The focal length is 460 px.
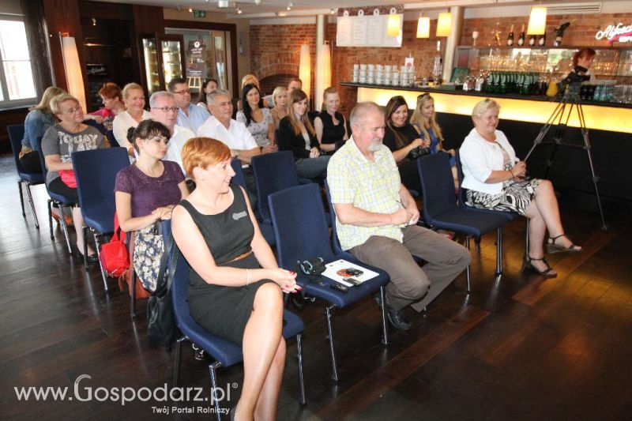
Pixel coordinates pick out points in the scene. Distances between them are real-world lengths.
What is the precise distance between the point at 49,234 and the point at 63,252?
1.78 feet

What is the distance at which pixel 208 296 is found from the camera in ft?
6.85

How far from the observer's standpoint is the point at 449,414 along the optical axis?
2.26m

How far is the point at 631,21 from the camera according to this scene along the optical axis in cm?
611

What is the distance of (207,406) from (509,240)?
330cm

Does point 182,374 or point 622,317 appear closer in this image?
point 182,374

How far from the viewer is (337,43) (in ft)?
30.5

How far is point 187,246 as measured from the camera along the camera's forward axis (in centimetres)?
201

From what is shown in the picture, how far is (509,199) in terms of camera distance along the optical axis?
3.69 m

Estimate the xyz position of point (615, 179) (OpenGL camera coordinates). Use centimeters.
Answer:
(340, 35, -525)

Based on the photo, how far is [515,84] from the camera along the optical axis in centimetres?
598

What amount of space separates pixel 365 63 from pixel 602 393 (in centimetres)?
806

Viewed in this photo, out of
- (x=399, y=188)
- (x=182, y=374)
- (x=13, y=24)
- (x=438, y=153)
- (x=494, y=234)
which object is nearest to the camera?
(x=182, y=374)

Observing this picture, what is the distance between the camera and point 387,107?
14.3ft

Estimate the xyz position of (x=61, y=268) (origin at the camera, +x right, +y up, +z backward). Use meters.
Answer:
(-2.05, -0.47, -3.72)

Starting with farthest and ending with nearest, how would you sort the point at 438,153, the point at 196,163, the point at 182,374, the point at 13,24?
the point at 13,24 → the point at 438,153 → the point at 182,374 → the point at 196,163

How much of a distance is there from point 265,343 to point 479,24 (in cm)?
719

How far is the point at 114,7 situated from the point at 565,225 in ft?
29.3

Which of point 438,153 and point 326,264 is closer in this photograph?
point 326,264

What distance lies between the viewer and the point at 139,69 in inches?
382

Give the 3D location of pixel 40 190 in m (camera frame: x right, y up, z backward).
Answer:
(-3.51, 0.25, -5.90)

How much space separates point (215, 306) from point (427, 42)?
747 cm

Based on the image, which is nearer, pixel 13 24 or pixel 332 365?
pixel 332 365
